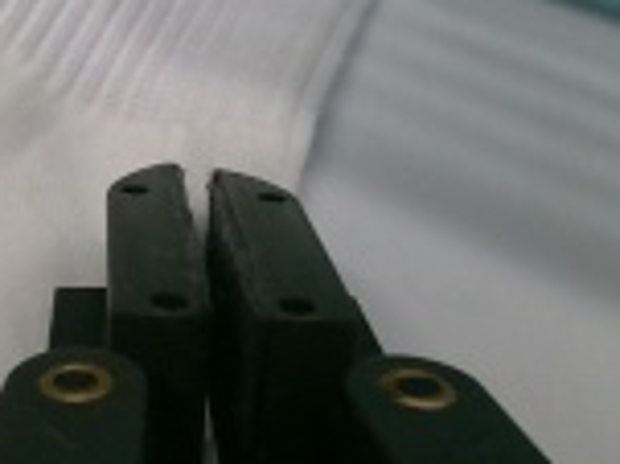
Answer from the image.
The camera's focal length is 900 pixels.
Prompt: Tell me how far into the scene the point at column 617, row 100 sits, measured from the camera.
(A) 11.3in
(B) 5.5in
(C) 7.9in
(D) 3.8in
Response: B

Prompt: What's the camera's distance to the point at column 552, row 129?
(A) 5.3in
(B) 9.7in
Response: A

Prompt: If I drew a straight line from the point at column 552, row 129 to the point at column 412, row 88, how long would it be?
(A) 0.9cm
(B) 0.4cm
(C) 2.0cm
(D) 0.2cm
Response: C

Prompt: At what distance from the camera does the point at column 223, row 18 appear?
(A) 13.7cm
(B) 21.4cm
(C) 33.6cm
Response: A

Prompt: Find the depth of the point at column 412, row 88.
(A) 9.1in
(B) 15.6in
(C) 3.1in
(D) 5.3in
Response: D

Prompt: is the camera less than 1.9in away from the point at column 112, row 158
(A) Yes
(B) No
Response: B

